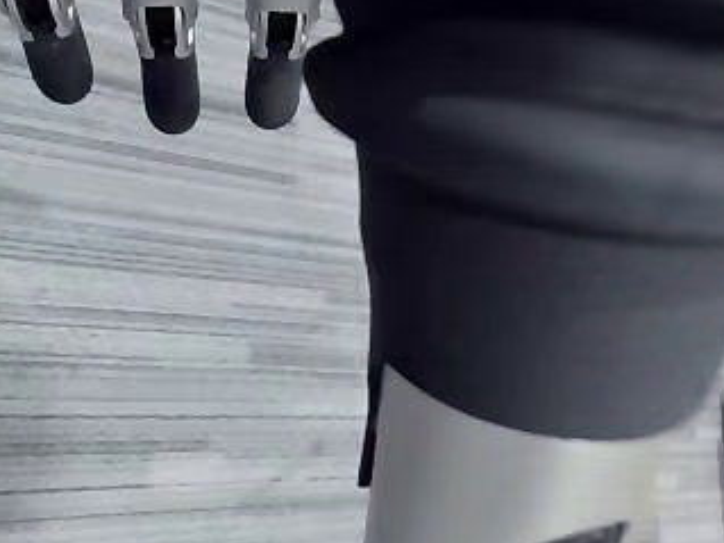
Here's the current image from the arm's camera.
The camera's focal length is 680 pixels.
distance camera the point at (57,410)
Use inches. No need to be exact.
The camera is 23 in from the point at (57,410).
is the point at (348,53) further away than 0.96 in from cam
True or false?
True
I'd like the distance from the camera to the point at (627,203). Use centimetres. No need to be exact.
Around 5 cm.
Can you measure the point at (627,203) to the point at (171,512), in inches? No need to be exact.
Approximately 25 in.
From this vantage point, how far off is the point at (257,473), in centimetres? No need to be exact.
About 67 cm.
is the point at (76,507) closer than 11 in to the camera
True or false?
False
